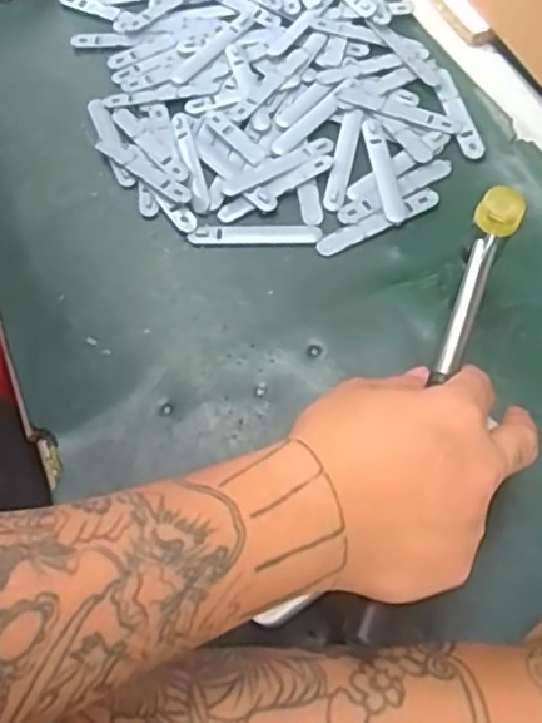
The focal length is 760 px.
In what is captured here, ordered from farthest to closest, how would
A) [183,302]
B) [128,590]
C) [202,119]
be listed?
1. [202,119]
2. [183,302]
3. [128,590]

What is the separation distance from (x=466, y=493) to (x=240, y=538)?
4.32 inches

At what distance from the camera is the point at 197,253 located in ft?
1.768

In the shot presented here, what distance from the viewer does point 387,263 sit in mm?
531

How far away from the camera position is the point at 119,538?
296 mm

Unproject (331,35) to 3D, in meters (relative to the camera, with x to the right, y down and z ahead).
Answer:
(0.052, -0.275, 0.614)

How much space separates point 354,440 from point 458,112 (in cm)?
34.0

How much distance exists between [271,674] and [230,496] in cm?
11.5

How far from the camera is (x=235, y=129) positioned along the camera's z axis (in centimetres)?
57.6

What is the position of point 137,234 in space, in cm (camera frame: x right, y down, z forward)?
(-9.9, -9.3, 54.7)

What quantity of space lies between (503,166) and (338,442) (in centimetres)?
31.0

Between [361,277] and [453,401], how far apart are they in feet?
0.586

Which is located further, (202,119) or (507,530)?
(202,119)

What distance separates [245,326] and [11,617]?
27.9cm

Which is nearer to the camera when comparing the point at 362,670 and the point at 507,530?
the point at 362,670

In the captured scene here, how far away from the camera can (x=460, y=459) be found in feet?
1.171

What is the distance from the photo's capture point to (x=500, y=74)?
59.6 centimetres

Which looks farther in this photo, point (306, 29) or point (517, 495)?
point (306, 29)

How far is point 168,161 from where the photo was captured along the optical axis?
566 millimetres

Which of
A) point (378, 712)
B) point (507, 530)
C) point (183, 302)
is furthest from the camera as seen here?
point (183, 302)

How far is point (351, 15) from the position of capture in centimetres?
62.0

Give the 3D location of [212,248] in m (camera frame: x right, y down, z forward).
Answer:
(-0.042, -0.082, 0.540)

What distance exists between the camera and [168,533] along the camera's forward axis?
30.0cm
